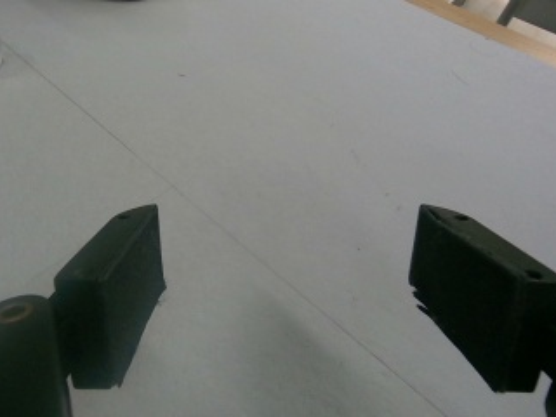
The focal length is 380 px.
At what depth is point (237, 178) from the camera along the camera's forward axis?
180mm

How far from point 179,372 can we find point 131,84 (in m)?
0.162

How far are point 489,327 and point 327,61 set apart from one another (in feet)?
0.728

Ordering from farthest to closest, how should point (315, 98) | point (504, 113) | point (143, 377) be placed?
1. point (504, 113)
2. point (315, 98)
3. point (143, 377)

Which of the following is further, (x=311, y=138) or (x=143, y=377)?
(x=311, y=138)

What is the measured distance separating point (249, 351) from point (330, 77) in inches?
7.30

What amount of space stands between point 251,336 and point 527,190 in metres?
0.177

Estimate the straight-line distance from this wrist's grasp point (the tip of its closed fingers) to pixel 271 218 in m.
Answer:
0.057

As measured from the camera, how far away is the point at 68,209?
15.3cm

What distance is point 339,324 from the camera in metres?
0.144

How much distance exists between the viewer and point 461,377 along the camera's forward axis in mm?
141

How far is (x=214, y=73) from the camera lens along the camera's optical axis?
230 millimetres

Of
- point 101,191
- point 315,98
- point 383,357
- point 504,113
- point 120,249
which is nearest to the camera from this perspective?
point 120,249

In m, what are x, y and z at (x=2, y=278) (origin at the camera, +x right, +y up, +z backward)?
(-0.101, -0.026, -0.130)

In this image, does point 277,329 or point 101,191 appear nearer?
point 277,329

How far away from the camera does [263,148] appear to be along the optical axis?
0.196 metres

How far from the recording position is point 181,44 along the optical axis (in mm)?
244

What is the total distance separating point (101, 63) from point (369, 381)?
0.715 feet

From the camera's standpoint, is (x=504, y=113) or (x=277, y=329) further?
(x=504, y=113)

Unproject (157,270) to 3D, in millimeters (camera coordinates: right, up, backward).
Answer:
(-31, -16, -95)

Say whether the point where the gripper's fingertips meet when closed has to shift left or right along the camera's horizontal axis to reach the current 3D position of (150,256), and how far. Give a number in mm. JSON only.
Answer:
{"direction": "left", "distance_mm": 32}

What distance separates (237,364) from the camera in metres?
0.128

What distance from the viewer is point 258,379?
0.413ft

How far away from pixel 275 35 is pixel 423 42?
0.120 m

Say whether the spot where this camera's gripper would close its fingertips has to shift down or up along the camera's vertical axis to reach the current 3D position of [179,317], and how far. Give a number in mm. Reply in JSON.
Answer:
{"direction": "down", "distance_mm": 31}

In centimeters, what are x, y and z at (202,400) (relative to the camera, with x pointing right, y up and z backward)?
(-2.4, -6.1, -11.8)

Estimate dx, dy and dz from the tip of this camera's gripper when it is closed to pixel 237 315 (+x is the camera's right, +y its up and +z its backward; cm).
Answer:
(-1.6, -3.1, -2.6)
